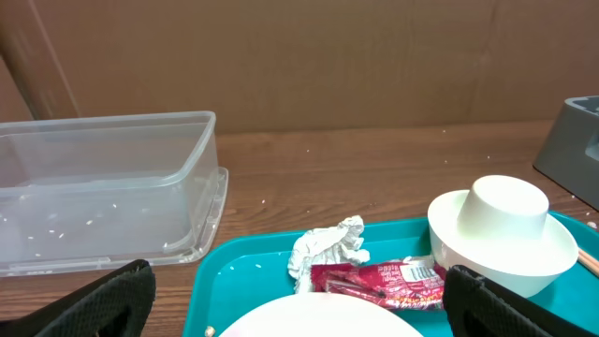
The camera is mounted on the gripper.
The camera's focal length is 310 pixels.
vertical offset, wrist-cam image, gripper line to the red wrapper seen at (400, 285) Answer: 14.1cm down.
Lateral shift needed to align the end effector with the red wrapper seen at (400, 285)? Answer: 9.1cm right.
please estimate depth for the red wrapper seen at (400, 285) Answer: 27.3cm.
